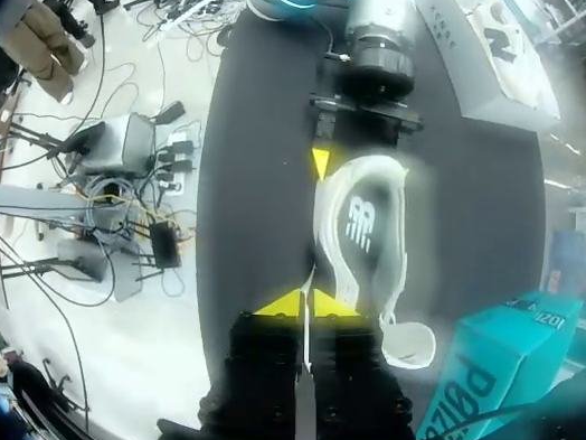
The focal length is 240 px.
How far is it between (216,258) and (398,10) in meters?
0.396

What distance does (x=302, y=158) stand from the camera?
29.0 centimetres

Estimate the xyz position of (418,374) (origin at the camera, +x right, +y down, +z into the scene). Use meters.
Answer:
(0.208, 0.273, 0.300)

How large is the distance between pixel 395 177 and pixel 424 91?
0.224m

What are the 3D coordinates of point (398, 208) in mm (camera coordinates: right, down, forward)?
(104, -10, 217)

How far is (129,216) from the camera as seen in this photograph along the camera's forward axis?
856 mm

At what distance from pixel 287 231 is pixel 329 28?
0.330 m

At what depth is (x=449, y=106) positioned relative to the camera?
29.4cm

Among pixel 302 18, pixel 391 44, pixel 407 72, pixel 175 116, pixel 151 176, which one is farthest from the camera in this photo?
pixel 175 116

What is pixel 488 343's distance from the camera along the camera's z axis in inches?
8.38

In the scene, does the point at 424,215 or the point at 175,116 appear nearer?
the point at 424,215

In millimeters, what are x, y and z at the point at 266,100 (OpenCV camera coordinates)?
(-38, -160, 288)

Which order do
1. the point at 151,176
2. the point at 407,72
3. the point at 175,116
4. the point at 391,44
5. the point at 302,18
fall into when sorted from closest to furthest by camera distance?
the point at 407,72, the point at 391,44, the point at 302,18, the point at 151,176, the point at 175,116

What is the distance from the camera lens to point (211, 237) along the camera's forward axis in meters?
0.289

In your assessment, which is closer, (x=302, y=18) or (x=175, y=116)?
(x=302, y=18)

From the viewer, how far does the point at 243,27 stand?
28.6 centimetres

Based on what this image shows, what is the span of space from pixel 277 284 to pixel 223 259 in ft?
0.251

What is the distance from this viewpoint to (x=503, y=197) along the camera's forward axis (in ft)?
0.981

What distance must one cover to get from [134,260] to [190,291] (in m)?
0.290

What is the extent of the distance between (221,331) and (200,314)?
0.038m

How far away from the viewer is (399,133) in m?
0.251

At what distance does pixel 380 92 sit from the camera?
0.681 feet

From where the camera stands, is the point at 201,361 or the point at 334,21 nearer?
the point at 334,21
